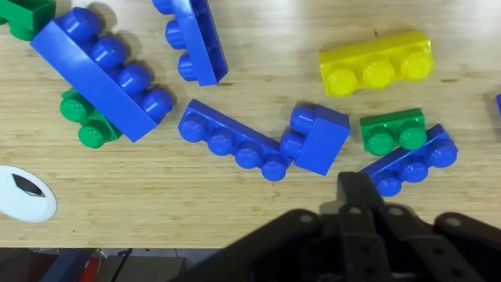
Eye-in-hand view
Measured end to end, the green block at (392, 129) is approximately 6.1cm.
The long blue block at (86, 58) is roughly 6.1cm across.
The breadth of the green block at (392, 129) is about 3.5cm.
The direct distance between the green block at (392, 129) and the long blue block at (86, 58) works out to 30.1cm.
